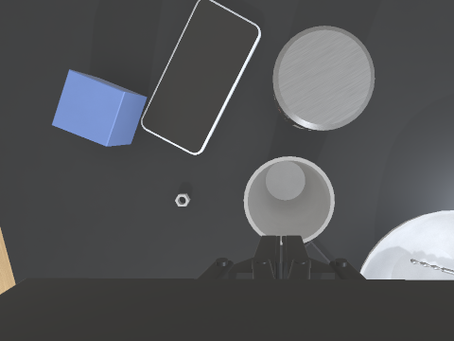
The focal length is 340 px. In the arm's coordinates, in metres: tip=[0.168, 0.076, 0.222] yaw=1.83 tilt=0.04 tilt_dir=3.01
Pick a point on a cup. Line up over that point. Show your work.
Cup: pixel (288, 199)
Where the gripper would land: (278, 184)
Gap right in the picture: about 0.011 m
Gap up in the picture: about -0.016 m
Picture right, in the arm's axes = (cos(yaw), sin(yaw)) = (cos(1.83), sin(1.83)) = (-0.256, 0.967)
Picture up, in the arm's axes = (-sin(yaw), cos(yaw)) = (-0.967, -0.256)
Move = gap right * picture right + gap up * picture up = 0.011 * (-0.256, 0.967) + (-0.016) * (-0.967, -0.256) = (0.013, 0.015) m
Goal = tip + move = (0.168, 0.076) + (0.013, 0.015) = (0.181, 0.091) m
Distance to move = sqrt(0.013^2 + 0.015^2) = 0.01985 m
Already lined up (within 0.02 m)? 0.01985 < 0.02, so yes
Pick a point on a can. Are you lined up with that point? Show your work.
Can: pixel (323, 79)
Where the gripper would land: (278, 184)
Gap right in the picture: about 0.032 m
Gap up in the picture: about 0.094 m
Picture right, in the arm's axes = (cos(yaw), sin(yaw)) = (cos(1.83), sin(1.83)) = (-0.256, 0.967)
Picture up, in the arm's axes = (-sin(yaw), cos(yaw)) = (-0.967, -0.256)
Move = gap right * picture right + gap up * picture up = 0.032 * (-0.256, 0.967) + 0.094 * (-0.967, -0.256) = (-0.099, 0.007) m
Goal = tip + move = (0.168, 0.076) + (-0.099, 0.007) = (0.069, 0.083) m
Distance to move = sqrt((-0.099)^2 + 0.007^2) = 0.099 m
Lined up (within 0.02 m)? 0.099 >= 0.02, so no
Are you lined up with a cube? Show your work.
Cube: pixel (98, 110)
Where the gripper would land: (278, 184)
Gap right in the picture: about -0.160 m
Gap up in the picture: about 0.076 m
Picture right, in the arm's axes = (cos(yaw), sin(yaw)) = (cos(1.83), sin(1.83)) = (-0.256, 0.967)
Picture up, in the arm's axes = (-sin(yaw), cos(yaw)) = (-0.967, -0.256)
Move = gap right * picture right + gap up * picture up = -0.160 * (-0.256, 0.967) + 0.076 * (-0.967, -0.256) = (-0.033, -0.174) m
Goal = tip + move = (0.168, 0.076) + (-0.033, -0.174) = (0.135, -0.098) m
Distance to move = sqrt((-0.033)^2 + (-0.174)^2) = 0.177 m
Lined up (within 0.02 m)? 0.177 >= 0.02, so no
